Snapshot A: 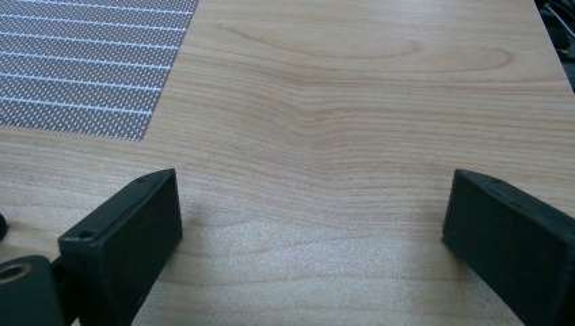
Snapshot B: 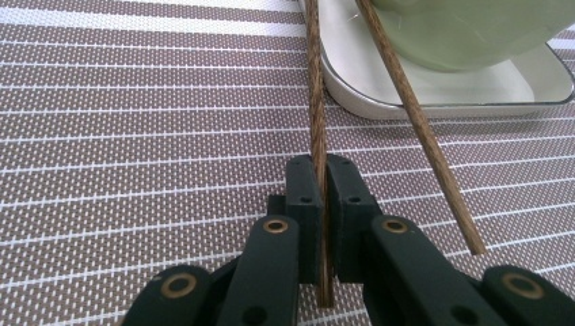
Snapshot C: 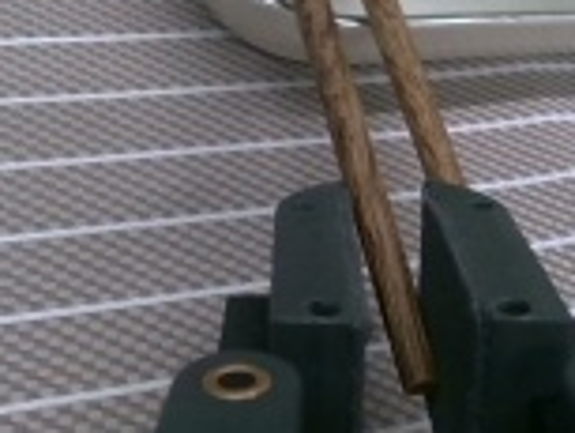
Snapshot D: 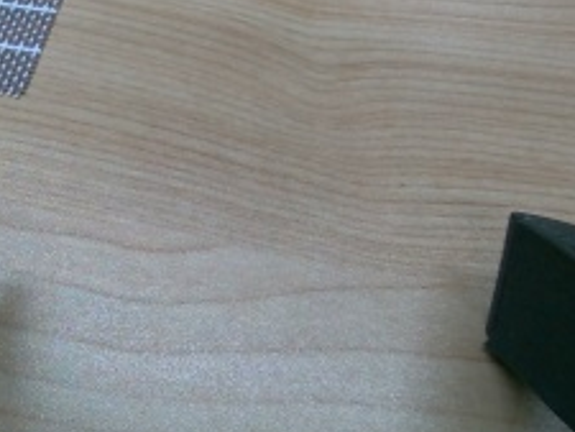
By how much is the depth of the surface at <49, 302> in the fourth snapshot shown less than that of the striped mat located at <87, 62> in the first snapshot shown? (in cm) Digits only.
3.9
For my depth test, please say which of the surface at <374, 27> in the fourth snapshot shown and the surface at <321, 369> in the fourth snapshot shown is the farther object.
surface at <374, 27> in the fourth snapshot shown
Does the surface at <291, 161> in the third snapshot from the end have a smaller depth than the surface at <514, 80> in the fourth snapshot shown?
yes
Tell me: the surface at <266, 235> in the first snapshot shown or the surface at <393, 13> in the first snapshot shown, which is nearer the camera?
surface at <266, 235> in the first snapshot shown
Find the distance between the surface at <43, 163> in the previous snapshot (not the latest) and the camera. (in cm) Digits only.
12.8
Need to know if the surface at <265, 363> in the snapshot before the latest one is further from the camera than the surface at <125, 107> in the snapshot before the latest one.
no
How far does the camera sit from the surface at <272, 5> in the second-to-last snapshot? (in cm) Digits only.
12.0
